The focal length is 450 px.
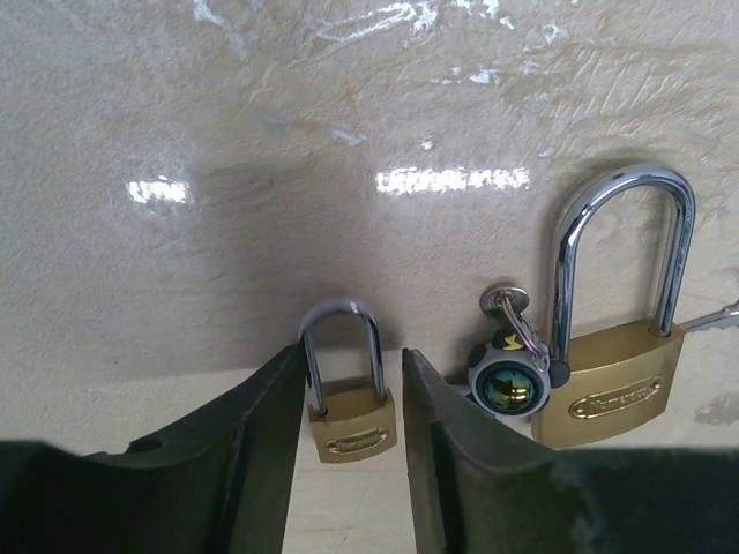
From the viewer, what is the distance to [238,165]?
0.377 feet

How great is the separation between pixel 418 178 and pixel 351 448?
0.10m

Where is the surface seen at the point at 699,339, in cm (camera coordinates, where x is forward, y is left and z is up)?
(18.7, -13.6, -2.5)

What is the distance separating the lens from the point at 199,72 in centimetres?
10.2

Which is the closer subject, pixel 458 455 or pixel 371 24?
pixel 458 455

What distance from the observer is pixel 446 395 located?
0.325 feet

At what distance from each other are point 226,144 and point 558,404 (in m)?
0.14

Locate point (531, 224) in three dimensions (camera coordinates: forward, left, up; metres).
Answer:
(0.141, -0.048, 0.018)

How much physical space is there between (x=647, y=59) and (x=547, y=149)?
0.03 meters

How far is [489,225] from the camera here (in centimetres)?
13.8

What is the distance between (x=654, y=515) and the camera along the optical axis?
0.102 ft

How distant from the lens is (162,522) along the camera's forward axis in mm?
53

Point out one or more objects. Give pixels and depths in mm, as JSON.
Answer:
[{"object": "larger brass padlock", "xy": [613, 388], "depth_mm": 167}, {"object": "round fob", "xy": [508, 380], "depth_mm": 149}, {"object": "small brass padlock", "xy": [346, 420], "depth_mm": 151}]

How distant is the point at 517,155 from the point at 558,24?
0.03 m

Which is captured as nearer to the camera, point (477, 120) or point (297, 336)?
point (477, 120)

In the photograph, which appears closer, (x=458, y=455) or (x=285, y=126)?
(x=458, y=455)

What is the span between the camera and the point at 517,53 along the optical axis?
113mm

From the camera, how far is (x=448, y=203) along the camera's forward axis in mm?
132
